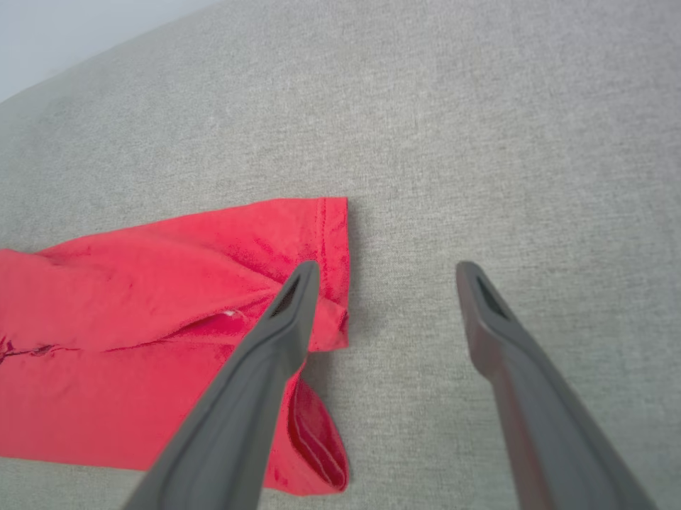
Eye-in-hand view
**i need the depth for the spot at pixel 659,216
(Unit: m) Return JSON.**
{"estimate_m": 0.141}

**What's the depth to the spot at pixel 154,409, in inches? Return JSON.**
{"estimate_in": 8.5}

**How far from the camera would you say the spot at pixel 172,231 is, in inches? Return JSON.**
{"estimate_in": 9.4}

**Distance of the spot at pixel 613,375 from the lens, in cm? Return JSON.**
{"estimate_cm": 13.3}

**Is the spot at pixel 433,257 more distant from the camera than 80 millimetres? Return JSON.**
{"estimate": true}

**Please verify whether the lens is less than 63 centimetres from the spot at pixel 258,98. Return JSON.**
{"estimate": true}

